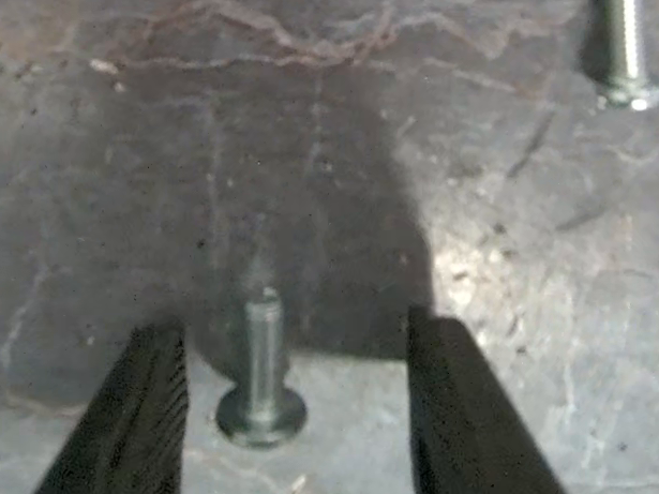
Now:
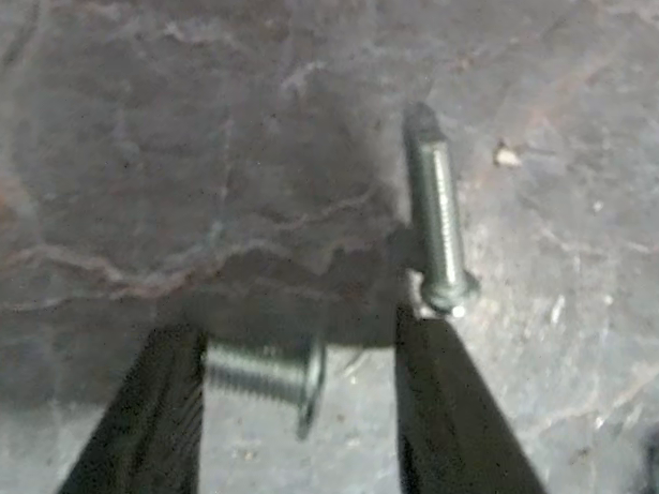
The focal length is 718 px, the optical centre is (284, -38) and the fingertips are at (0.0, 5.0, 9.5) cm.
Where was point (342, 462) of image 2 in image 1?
[503, 280]
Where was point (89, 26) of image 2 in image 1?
out of view
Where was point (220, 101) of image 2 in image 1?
out of view
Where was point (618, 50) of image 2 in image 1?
out of view
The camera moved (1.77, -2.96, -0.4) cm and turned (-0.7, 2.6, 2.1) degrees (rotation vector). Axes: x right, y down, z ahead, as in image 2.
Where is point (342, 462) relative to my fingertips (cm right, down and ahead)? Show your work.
Match in image 1: (503, 280)
Lens distortion: small
With the camera's turn undone = (503, 280) rotated by (0.7, -2.6, -2.1) degrees = (478, 258)
Shift in y = 258 - 462 = -204 px
Pixels from centre = 258 - (-38) = 296 px
Depth = (focal length × move down - pixels from centre × move ahead) / shift = (718 × (-2.96) - 296 × (-0.4)) / (-204) = (-2125.28 - (-118.4)) / (-204) = -2006.88 / (-204) = 9.8 cm
Right of the camera ≈ 0.8 cm
Down from the camera ≈ 6.4 cm
Offset = (right, down, depth) - fingertips = (0.8, 6.4, 9.8) - (0.0, 5.0, 9.5) = (0.8, 1.4, 0.3) cm
Would closing now pinch that exact spot? maybe
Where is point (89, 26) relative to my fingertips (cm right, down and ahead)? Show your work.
Match in image 1: out of view, so can't triangulate
Depth ≈ 8.3 cm
Right of the camera = (x - centre x) × depth / focal length = (89 - 284) × 8.3 / 718 = -2.3 cm
Down from the camera = (y - centre y) × depth / focal length = (26 - (-38)) × 8.3 / 718 = 0.7 cm
Offset = (right, down, depth) - fingertips = (-2.3, 0.7, 8.3) - (0.0, 5.0, 9.5) = (-2.3, -4.3, -1.2) cm
Would closing now pinch that exact spot? no
